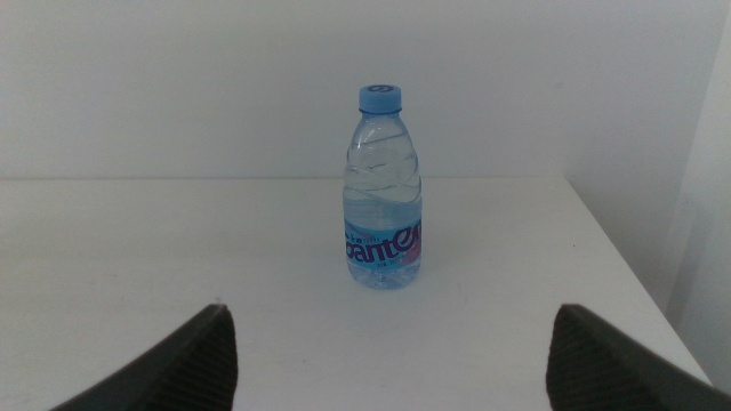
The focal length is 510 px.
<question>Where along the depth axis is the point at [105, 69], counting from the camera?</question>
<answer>23.8 inches</answer>
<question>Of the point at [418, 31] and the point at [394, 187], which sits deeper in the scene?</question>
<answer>the point at [418, 31]</answer>
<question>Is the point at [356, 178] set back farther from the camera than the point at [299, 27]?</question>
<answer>no</answer>
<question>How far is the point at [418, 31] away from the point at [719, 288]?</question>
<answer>16.8 inches</answer>
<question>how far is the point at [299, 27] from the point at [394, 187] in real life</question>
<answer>10.5 inches</answer>
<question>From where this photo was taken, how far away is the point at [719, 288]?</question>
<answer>21.9 inches</answer>
